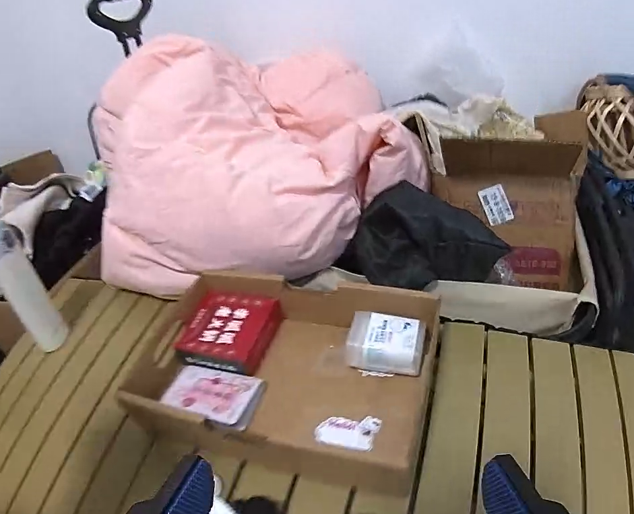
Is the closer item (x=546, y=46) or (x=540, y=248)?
(x=540, y=248)

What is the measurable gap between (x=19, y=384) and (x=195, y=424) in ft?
1.31

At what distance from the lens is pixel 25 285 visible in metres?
0.50

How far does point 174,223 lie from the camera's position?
0.53 metres

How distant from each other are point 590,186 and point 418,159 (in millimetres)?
333

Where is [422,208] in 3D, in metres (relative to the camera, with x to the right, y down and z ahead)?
(0.126, -0.062, 0.495)

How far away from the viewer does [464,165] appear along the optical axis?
0.57 m

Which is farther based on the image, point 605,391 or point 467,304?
point 467,304

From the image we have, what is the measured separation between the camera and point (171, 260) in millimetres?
559

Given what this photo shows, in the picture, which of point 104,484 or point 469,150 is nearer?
point 104,484

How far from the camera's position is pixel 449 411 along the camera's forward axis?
396 mm

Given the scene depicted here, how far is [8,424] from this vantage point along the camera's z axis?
449mm

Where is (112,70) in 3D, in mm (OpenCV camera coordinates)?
(-565, -552, 980)

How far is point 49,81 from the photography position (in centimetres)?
103.8

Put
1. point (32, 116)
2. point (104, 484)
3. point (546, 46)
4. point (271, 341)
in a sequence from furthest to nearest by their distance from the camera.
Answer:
point (32, 116) > point (546, 46) > point (271, 341) > point (104, 484)

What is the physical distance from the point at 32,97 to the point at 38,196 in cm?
63.6

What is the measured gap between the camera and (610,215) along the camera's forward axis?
53.9 centimetres

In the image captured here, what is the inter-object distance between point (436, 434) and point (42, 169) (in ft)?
4.75

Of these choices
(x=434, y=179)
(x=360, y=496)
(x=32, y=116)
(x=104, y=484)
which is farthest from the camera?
(x=32, y=116)

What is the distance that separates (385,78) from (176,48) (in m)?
0.43

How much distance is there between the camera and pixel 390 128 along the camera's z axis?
0.52m

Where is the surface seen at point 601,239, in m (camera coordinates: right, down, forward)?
(0.410, -0.047, 0.506)

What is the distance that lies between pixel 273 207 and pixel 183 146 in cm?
16.6
